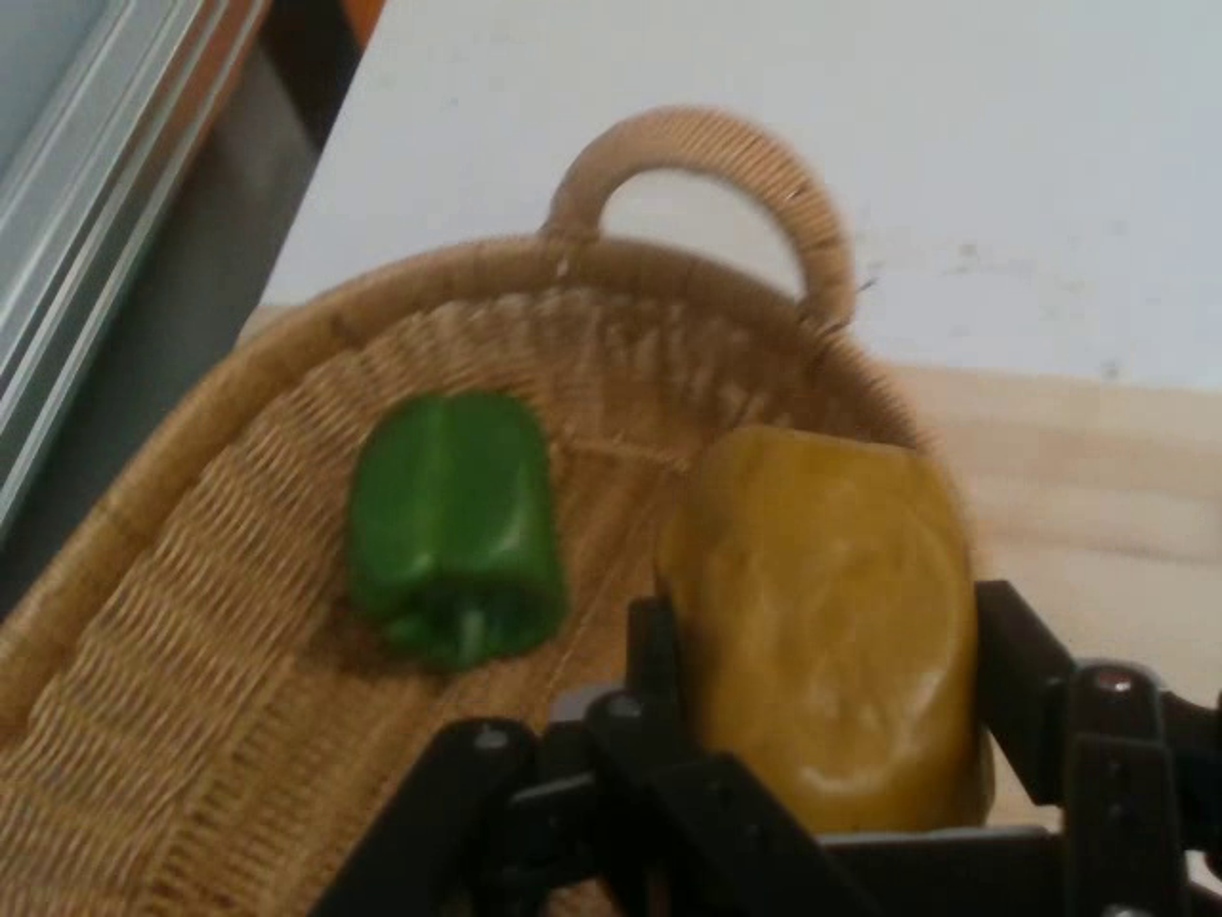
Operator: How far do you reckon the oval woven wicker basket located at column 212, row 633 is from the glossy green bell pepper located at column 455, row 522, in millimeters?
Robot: 98
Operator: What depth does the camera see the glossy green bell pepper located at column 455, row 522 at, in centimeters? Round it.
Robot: 35
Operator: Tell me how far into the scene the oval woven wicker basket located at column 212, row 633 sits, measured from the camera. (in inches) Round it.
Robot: 15
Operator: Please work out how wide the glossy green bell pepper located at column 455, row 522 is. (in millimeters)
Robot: 63
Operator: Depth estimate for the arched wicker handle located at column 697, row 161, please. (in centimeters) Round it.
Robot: 35
